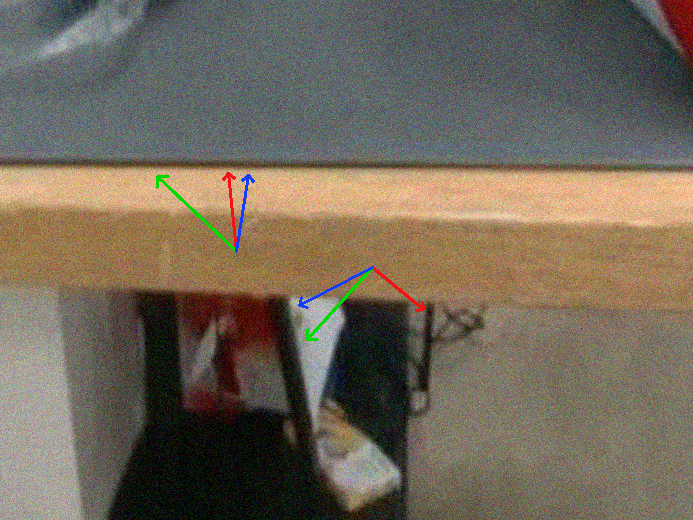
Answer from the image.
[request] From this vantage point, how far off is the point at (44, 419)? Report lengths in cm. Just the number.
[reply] 112.8
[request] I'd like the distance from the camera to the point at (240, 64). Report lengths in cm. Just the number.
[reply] 38.3
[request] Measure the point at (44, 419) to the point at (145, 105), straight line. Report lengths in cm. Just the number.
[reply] 87.4
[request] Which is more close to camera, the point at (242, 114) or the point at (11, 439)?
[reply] point at (242, 114)
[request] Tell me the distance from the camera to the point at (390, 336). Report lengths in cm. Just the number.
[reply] 161.2
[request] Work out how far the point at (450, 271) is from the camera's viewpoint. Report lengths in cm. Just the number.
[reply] 26.3
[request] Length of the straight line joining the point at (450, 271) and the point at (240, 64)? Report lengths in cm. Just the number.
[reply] 15.8
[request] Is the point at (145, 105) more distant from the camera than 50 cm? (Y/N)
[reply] N
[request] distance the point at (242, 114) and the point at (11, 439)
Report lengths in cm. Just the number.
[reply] 93.6
